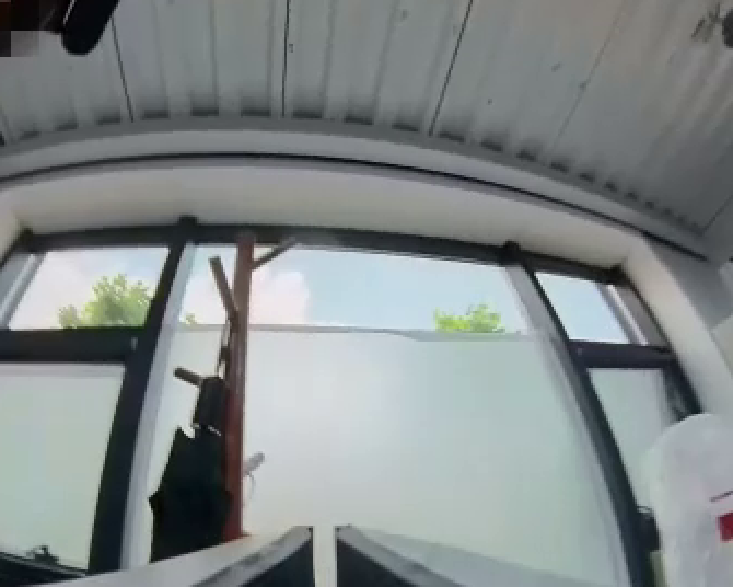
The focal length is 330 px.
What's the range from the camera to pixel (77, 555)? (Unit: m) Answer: 0.589
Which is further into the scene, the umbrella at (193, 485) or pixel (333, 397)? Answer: pixel (333, 397)
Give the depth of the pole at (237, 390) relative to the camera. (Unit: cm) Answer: 36.9
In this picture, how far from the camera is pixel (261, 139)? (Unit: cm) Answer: 137.2
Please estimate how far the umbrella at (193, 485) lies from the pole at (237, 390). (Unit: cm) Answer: 13.4
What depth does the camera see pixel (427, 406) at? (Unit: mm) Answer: 1115
